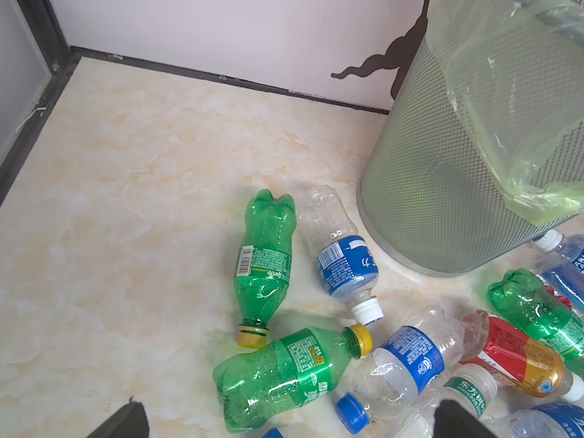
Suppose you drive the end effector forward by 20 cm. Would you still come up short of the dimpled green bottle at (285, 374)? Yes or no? no
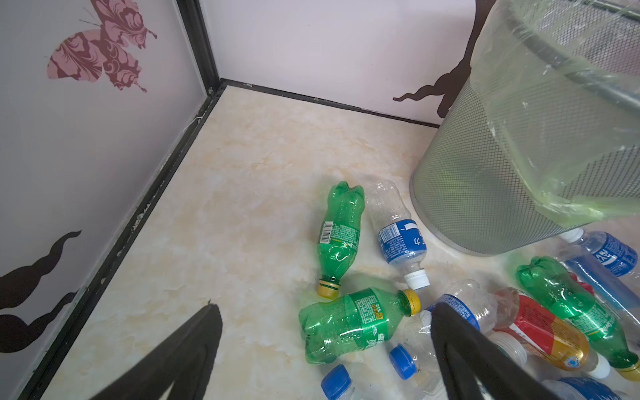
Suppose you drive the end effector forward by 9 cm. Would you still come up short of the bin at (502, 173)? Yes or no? yes
